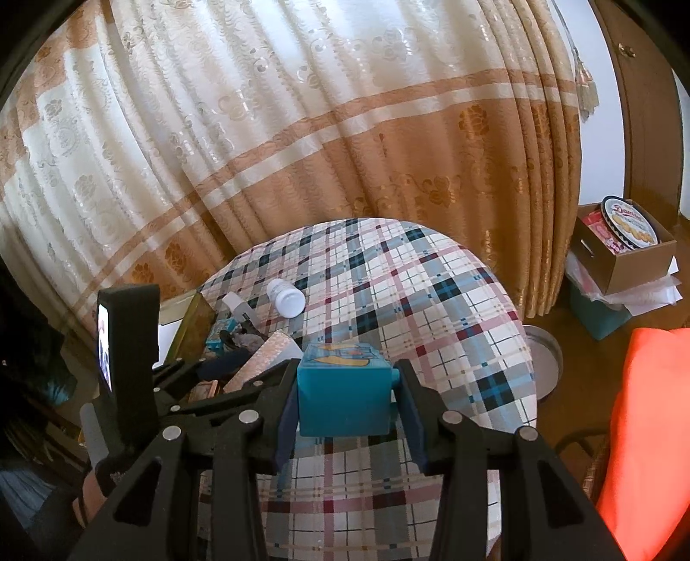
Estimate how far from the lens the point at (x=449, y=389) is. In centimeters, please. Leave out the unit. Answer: 16.6
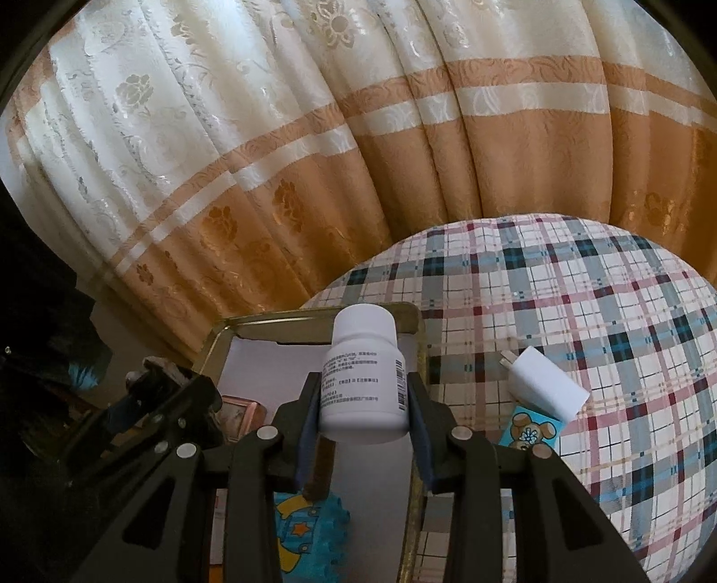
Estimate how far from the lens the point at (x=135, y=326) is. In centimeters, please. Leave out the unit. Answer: 86.1
